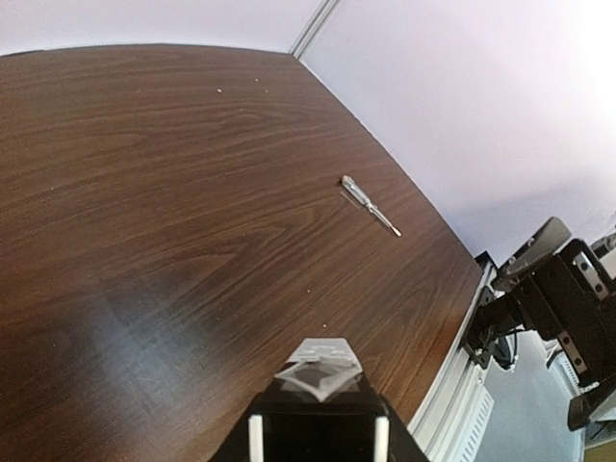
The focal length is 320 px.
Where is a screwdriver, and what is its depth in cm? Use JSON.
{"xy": [347, 182], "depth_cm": 51.1}
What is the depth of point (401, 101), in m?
0.682
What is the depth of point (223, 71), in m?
0.520
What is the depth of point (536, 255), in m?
0.167
